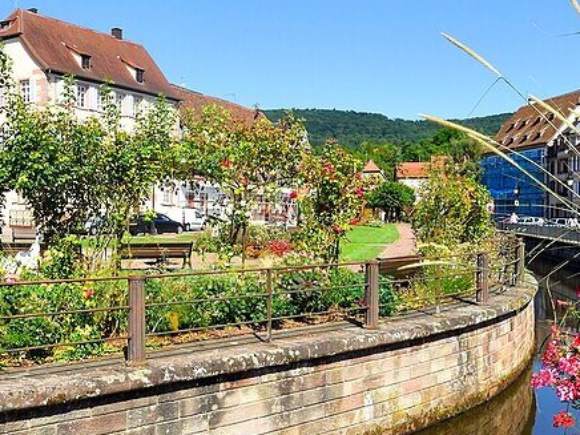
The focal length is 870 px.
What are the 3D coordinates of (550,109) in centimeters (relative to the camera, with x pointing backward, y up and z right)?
(-336, 41, 95)

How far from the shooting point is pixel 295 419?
10.7 m

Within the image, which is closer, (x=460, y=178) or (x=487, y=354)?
(x=487, y=354)

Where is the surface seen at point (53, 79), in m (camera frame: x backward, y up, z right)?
(-43.82, 7.21, -12.36)

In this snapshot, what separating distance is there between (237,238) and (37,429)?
12770 millimetres

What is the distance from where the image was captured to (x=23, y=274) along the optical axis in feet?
36.9

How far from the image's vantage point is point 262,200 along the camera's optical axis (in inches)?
823

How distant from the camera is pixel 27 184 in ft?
37.7

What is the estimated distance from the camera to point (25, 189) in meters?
11.6

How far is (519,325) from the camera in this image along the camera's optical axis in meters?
17.3

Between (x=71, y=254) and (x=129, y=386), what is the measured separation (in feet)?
12.4

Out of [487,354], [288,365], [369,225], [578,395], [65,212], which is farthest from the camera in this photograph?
[369,225]

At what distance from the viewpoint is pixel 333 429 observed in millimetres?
11289

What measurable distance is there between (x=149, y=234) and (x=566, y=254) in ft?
61.9

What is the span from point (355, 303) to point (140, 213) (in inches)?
153

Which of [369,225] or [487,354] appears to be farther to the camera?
[369,225]

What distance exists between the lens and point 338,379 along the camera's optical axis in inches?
445

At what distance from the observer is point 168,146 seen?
1376 centimetres

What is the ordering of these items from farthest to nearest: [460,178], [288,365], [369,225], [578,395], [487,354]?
1. [369,225]
2. [460,178]
3. [487,354]
4. [288,365]
5. [578,395]

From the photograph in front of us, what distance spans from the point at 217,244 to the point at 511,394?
633cm

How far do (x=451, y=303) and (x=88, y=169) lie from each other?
21.9ft

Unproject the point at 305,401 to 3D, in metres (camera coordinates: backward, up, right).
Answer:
(-10.83, -2.19, 0.14)

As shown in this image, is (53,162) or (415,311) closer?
(53,162)
